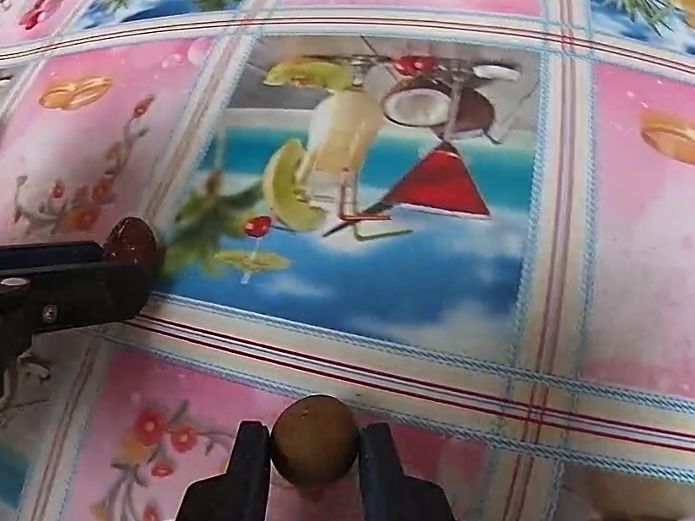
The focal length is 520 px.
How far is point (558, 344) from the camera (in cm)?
13.7
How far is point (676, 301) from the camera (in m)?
0.13
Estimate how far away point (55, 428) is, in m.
0.17
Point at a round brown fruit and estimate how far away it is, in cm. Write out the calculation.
Pixel: (317, 430)
Opposite edges: (312, 396), (317, 484)
Span in the image = sqrt((317 - 312)**2 + (484 - 396)**2) = 88 px
True span ~ 2.1 cm
Distance = focal length * true span / span in the image = 520 * 2.1 / 88 = 12.4 cm
